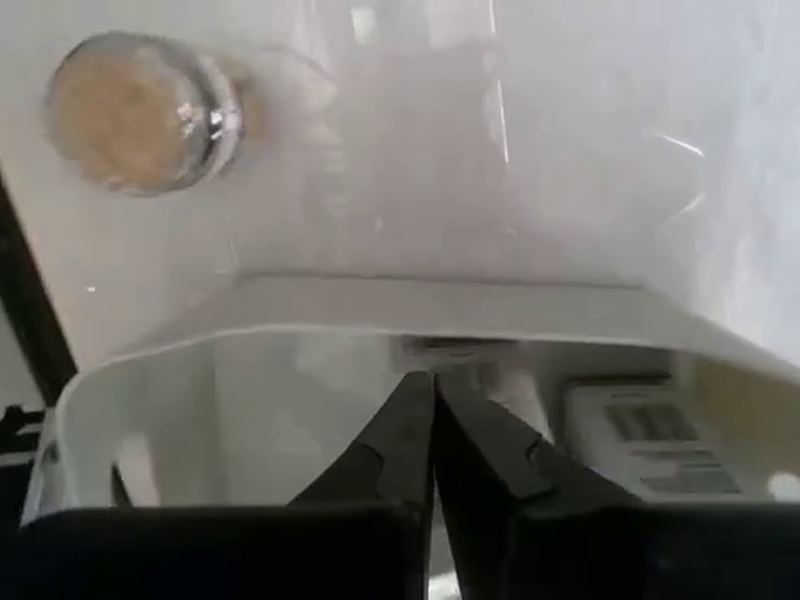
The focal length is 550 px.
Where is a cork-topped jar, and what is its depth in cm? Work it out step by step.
Position in the image: (142, 114)
Edges: (47, 94), (243, 136)
Size in the image = √((243 − 47)² + (136 − 94)²) = 200 px
Actual size ≈ 5.2 cm
Distance = focal length × actual size ÷ size in the image = 550 × 5.2 ÷ 200 = 14.3 cm
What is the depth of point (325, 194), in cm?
19.4
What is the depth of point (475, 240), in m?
0.195
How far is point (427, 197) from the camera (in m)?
0.191
